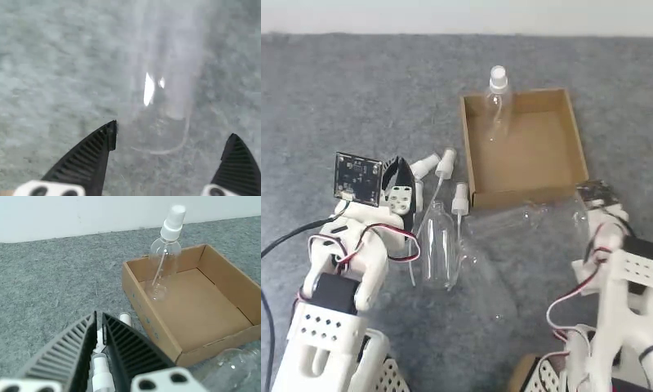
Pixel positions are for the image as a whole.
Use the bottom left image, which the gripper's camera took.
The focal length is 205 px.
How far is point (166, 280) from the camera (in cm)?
29.3
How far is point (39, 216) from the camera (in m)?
0.386
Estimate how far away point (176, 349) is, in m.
0.204
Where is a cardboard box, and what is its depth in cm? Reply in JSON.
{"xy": [149, 308], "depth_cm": 24.2}
